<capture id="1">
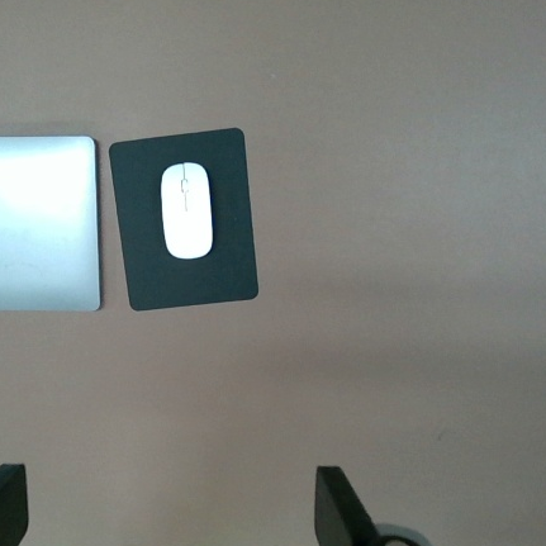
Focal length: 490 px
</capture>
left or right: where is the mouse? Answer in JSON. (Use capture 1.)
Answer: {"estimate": "left"}
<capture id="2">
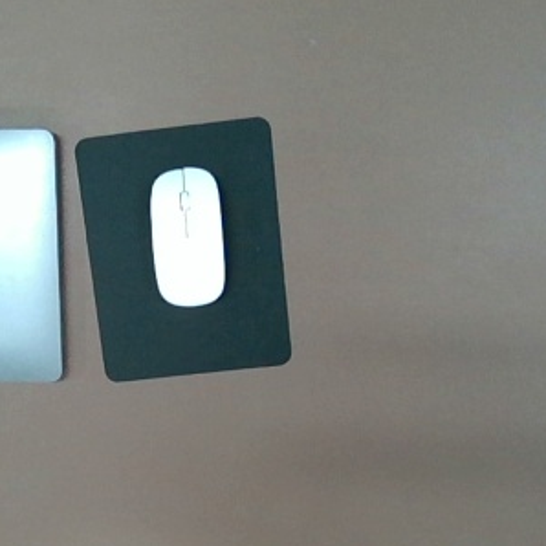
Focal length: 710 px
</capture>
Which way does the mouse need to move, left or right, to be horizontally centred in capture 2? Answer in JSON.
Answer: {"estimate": "right"}
